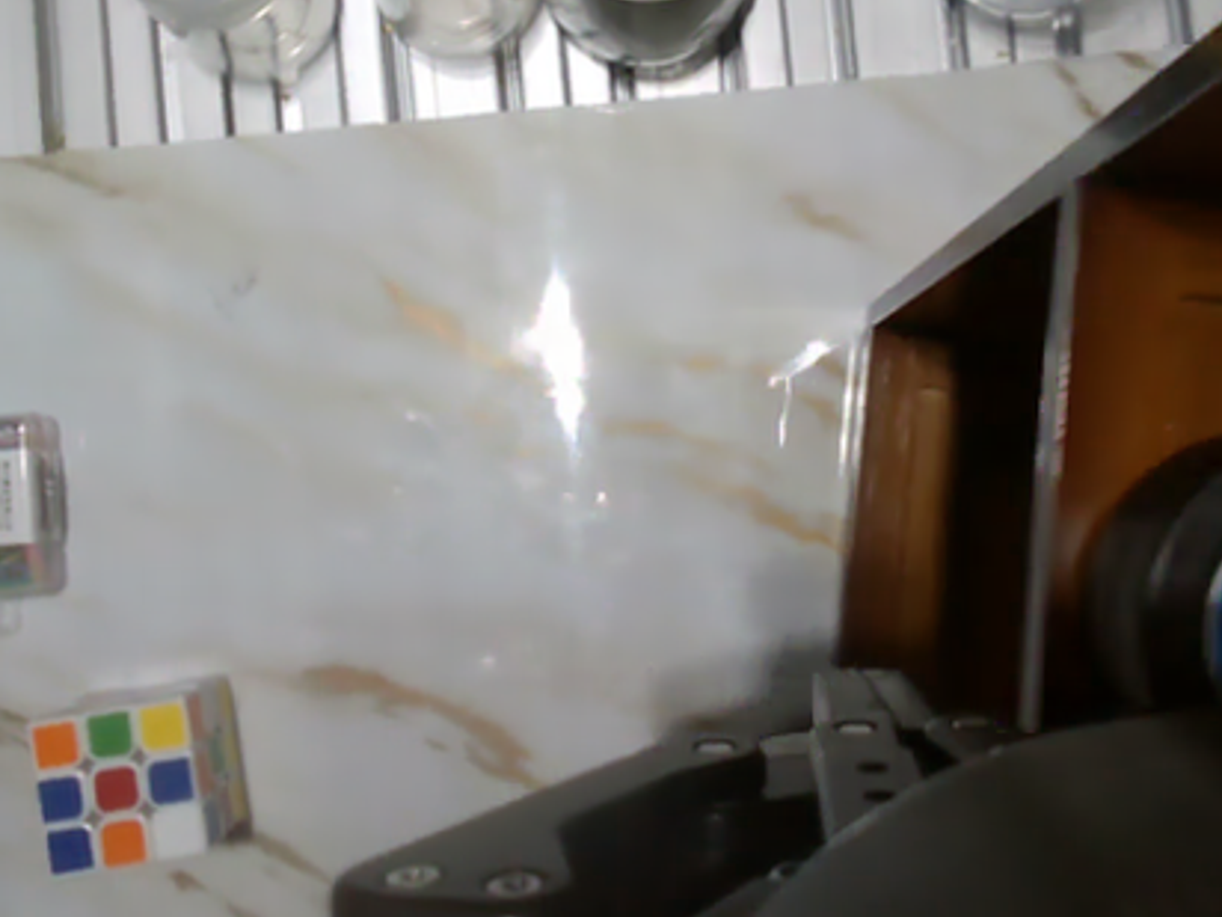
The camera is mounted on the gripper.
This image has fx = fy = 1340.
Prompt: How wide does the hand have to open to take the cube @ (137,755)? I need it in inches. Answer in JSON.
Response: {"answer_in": 2.8}

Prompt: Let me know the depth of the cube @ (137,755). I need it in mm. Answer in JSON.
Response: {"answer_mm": 467}

